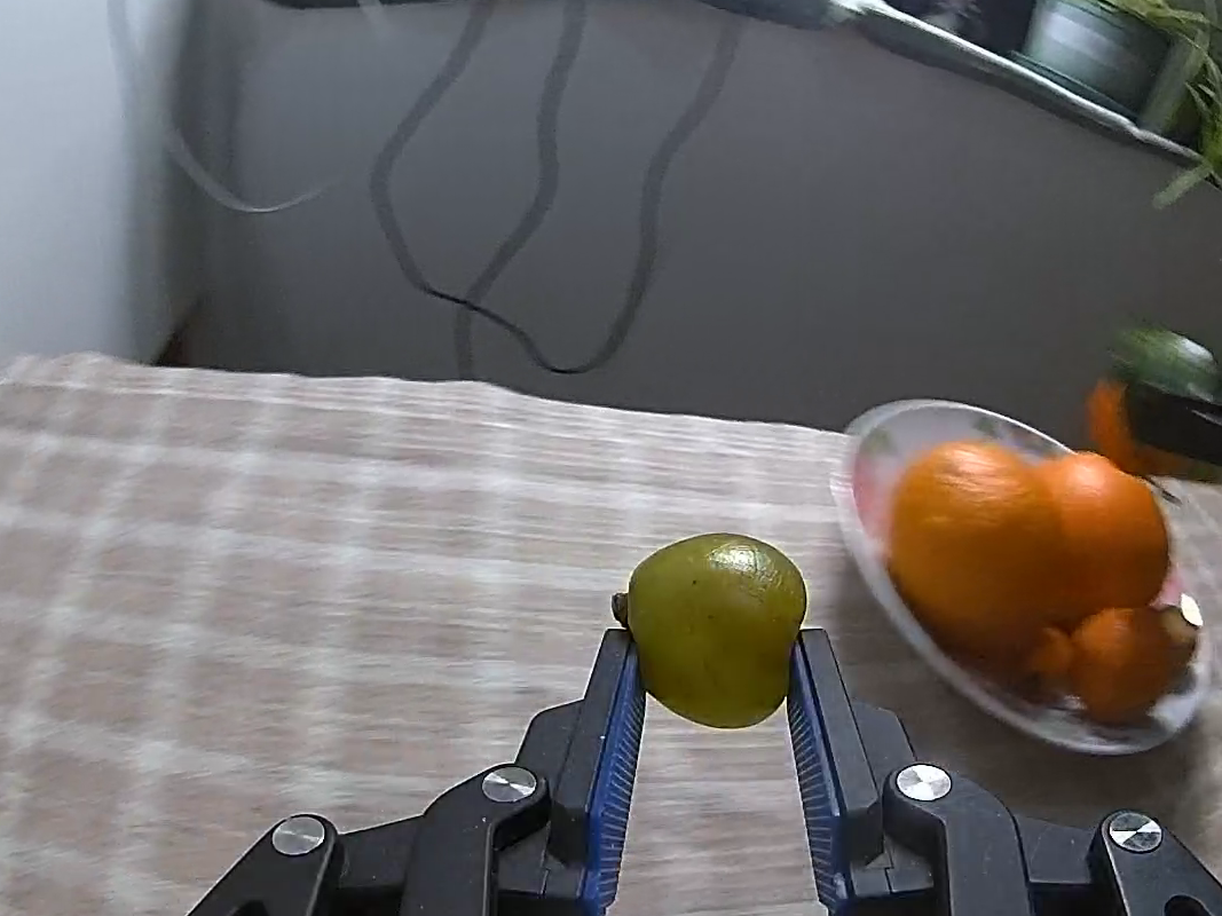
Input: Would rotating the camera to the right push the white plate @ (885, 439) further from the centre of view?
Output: no
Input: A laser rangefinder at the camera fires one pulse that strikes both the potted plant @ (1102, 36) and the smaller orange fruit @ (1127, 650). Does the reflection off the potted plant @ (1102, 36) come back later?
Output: yes
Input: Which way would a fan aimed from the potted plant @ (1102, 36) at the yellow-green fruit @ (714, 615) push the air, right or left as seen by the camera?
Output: left
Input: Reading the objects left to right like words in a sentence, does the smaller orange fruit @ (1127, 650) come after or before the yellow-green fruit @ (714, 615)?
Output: after
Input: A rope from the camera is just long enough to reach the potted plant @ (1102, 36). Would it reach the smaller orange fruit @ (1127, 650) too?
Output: yes
